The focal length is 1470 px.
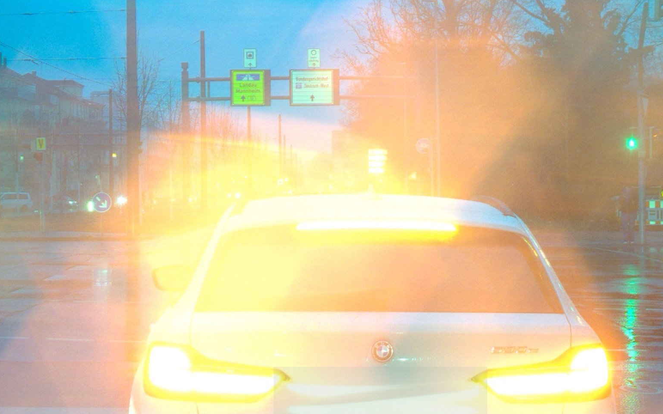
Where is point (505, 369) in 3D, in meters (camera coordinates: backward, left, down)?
(-4.87, -0.58, 0.54)

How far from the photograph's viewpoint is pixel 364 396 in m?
4.86

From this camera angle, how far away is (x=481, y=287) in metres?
4.88

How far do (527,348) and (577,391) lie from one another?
0.71 ft

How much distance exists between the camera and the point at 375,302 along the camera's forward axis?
4891 mm

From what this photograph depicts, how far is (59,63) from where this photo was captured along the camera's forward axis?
160ft

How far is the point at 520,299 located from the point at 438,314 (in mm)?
276

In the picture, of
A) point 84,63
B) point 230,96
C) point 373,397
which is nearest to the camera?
point 373,397

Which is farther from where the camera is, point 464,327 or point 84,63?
point 84,63

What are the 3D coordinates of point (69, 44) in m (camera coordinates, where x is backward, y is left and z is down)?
(-44.34, 7.89, -4.87)

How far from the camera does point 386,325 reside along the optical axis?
16.0 feet

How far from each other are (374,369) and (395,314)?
19 centimetres

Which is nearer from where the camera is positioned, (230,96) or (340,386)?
(340,386)

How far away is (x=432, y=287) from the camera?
16.1 feet

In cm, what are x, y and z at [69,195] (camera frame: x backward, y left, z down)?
(-4461, 792, -35)

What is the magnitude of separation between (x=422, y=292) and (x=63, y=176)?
40613 mm

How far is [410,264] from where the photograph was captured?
193 inches

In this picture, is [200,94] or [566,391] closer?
[566,391]

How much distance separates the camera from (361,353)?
485 centimetres

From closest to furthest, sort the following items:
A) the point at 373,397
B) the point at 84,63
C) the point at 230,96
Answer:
1. the point at 373,397
2. the point at 84,63
3. the point at 230,96

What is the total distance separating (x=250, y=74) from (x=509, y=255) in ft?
213

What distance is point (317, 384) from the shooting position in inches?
191

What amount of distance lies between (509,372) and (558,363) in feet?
0.58
